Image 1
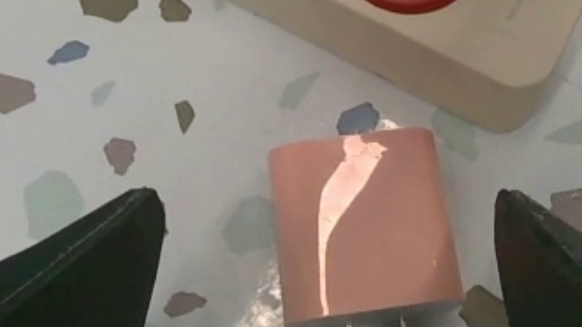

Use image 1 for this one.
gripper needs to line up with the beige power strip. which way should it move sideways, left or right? right
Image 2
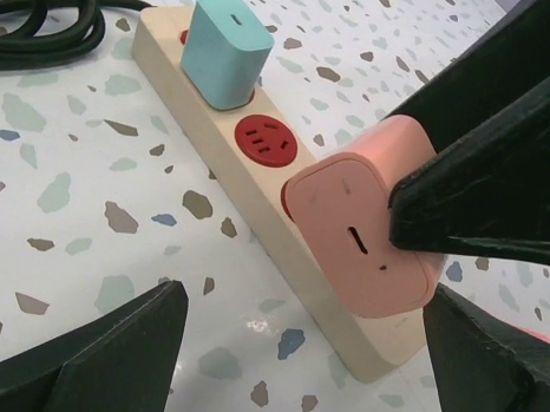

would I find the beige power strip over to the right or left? right
